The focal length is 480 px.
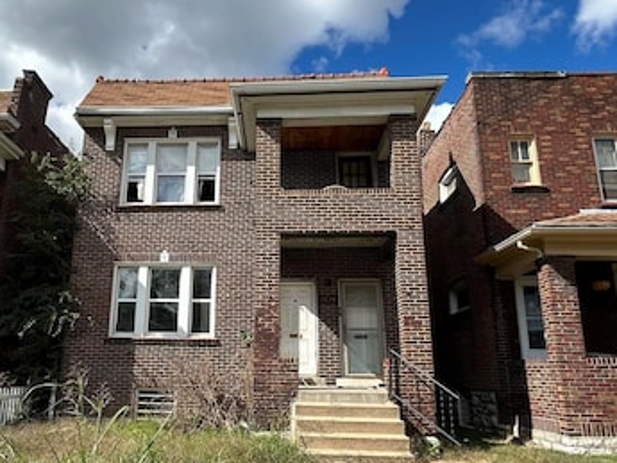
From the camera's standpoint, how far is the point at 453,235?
44.3 feet

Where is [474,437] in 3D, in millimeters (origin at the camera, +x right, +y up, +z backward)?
(3250, -4143, -9804)

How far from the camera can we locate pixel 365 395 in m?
8.38

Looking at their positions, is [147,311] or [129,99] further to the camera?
[129,99]

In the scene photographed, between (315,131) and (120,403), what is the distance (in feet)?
25.1

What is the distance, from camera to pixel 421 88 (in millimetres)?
10095

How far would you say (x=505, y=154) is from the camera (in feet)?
39.8

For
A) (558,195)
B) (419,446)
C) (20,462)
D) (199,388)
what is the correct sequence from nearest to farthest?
(20,462) < (419,446) < (199,388) < (558,195)

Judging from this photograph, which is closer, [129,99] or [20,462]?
[20,462]

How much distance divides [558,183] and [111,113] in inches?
422

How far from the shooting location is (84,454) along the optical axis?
2.56 meters

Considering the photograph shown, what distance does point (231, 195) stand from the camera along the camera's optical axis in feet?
38.5

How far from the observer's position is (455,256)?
43.3ft

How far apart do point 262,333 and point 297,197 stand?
9.45ft

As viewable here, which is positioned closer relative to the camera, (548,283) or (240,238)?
(548,283)

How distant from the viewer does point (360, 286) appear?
11587 mm

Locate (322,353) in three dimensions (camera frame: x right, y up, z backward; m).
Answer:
(0.27, -2.80, -10.89)

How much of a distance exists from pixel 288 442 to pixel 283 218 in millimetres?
4391

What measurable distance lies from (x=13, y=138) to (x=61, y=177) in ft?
7.43

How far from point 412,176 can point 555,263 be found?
3.04 m

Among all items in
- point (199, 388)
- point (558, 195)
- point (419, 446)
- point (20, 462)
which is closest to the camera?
point (20, 462)

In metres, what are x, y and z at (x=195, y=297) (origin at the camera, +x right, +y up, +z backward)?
(-2.71, -1.59, -11.05)

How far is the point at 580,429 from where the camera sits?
847cm
